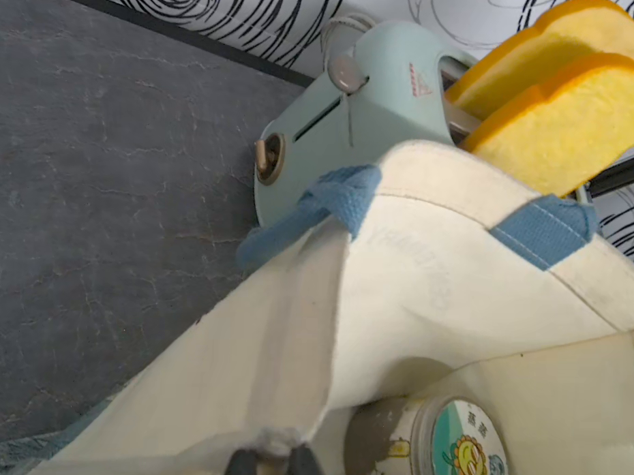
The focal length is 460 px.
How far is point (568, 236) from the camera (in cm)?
22.5
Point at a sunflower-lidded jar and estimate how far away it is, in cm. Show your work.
Position in the image: (421, 451)
Edge pixels: (345, 468), (506, 468)
Size in pixels = 506 - 345 = 161 px
Physical size: about 10.8 cm
Distance from the camera = focal length * physical size / size in pixels = 460 * 10.8 / 161 = 30.9 cm
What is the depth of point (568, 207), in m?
0.222
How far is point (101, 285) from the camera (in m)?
0.307
